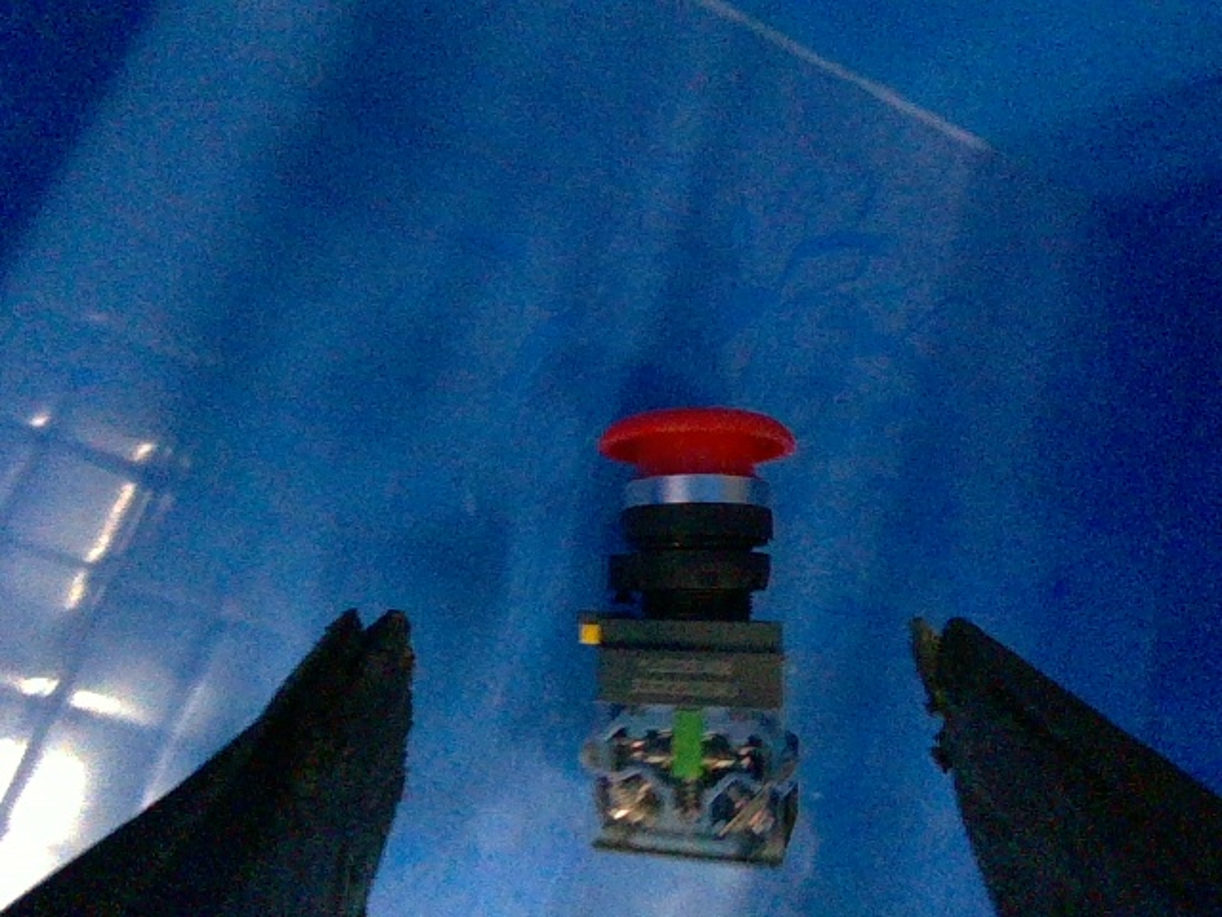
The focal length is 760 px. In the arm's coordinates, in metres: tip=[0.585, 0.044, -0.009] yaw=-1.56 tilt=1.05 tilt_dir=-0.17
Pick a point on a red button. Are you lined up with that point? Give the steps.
Red button: pixel (680, 440)
Where the gripper would land if lowered vertically: (538, 732)
Gap right in the image ≈ 0.017 m
Gap up in the image ≈ 0.051 m
Image right, in the arm's axes = (cos(yaw), sin(yaw)) = (cos(-1.56), sin(-1.56)) = (0.011, -1.000)
Image up, in the arm's axes = (-sin(yaw), cos(yaw)) = (1.000, 0.011)
Move = gap right × image right + gap up × image up = 0.017 × (0.011, -1.000) + 0.051 × (1.000, 0.011) = (0.051, -0.016) m
Goal = tip + move = (0.585, 0.044) + (0.051, -0.016) = (0.636, 0.028) m
Length of the move = √(0.051² + (-0.016)²) = 0.053 m
Lined up (within 0.02 m)? 0.053 ≥ 0.02, so no
